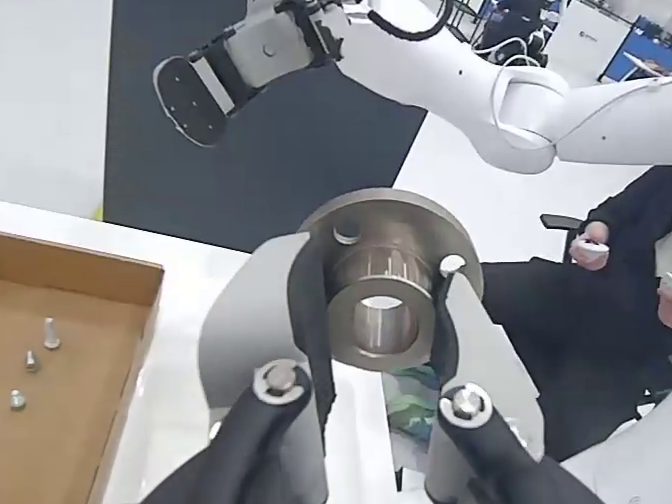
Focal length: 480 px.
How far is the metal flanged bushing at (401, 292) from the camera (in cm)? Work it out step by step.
Actual span ≈ 5.0 cm
Edge pixels: (377, 189), (418, 363)
Span in pixels = sqrt((418 - 377)^2 + (363 - 189)^2) = 179 px
Distance from the camera = focal length * actual span / span in pixels = 480 * 5.0 / 179 = 13.4 cm
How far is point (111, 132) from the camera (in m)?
1.160
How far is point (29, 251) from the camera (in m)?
0.505
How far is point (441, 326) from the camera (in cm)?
11.8
